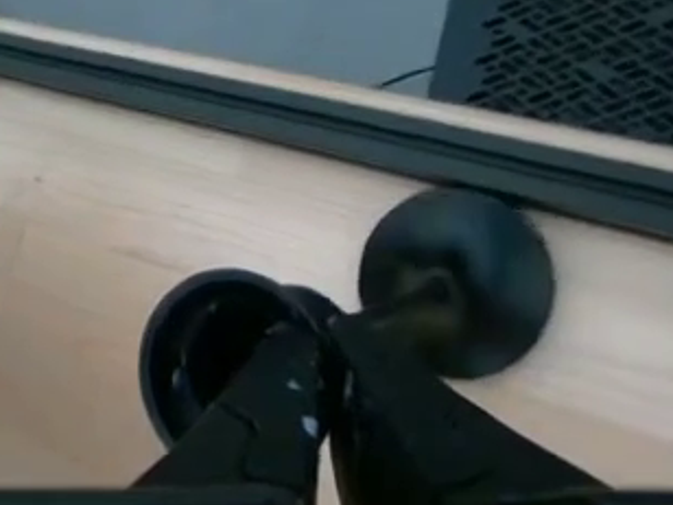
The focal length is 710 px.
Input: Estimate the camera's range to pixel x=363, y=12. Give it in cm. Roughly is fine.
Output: approx. 121cm
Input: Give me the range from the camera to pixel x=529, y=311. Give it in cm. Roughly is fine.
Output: approx. 25cm
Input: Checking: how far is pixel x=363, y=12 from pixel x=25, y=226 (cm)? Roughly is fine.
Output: approx. 99cm
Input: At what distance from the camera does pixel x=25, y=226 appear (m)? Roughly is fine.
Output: approx. 0.33m
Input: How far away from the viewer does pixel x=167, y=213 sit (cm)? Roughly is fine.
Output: approx. 31cm
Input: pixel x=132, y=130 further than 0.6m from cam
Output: no
